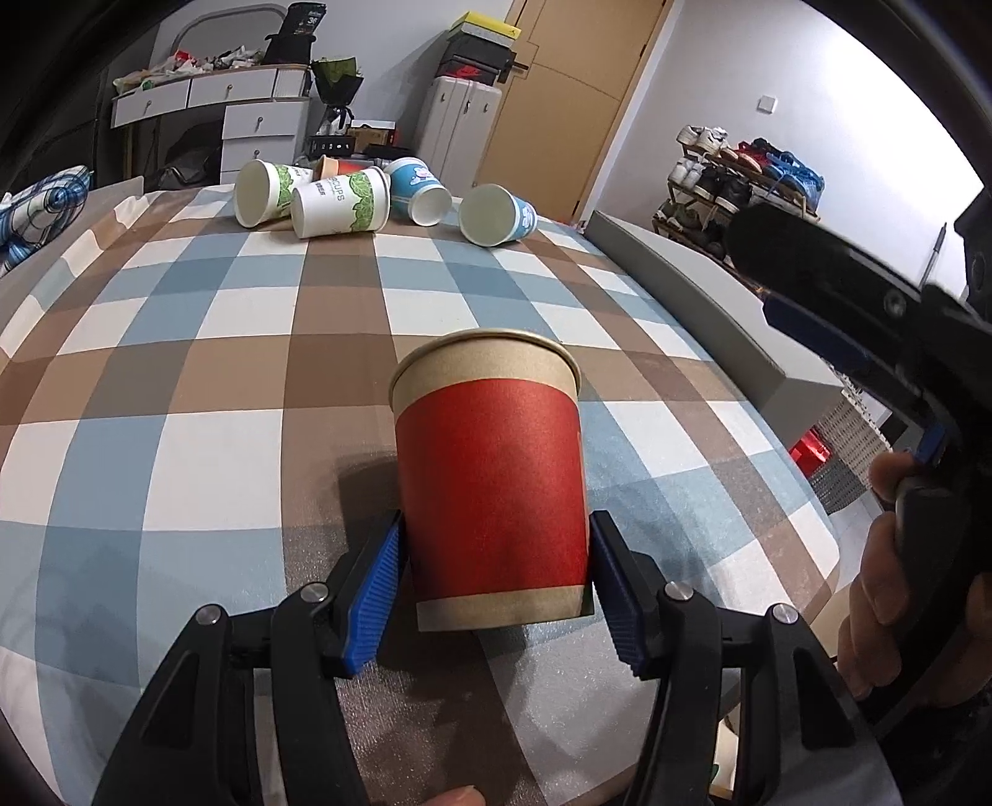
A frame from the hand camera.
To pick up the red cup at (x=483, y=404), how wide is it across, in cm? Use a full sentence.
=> The red cup at (x=483, y=404) measures 5 centimetres across.
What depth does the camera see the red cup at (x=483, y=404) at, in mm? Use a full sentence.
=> Relative to the camera, the red cup at (x=483, y=404) sits at a depth of 105 millimetres.
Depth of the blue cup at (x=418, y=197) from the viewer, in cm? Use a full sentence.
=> The distance from the camera to the blue cup at (x=418, y=197) is 35 centimetres.
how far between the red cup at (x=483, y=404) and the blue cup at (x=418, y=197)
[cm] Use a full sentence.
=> Measured point to point, the red cup at (x=483, y=404) and the blue cup at (x=418, y=197) are 35 centimetres apart.
